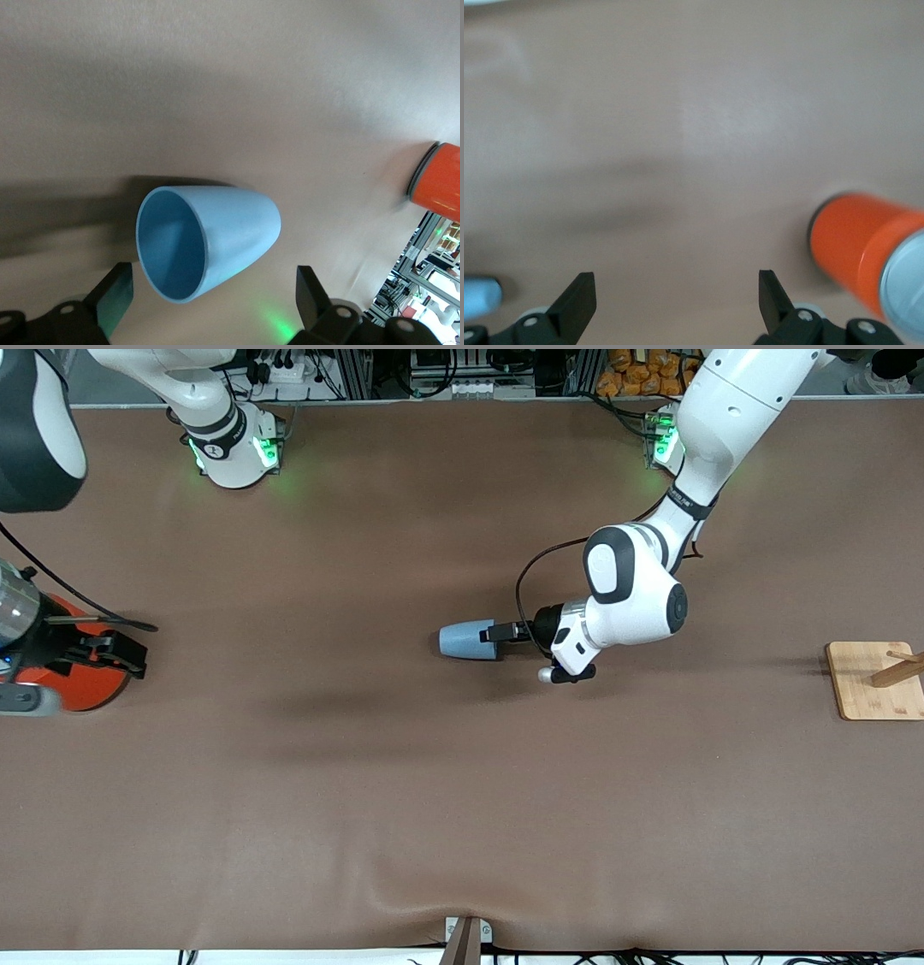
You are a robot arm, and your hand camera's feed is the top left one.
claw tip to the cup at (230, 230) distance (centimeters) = 3.6
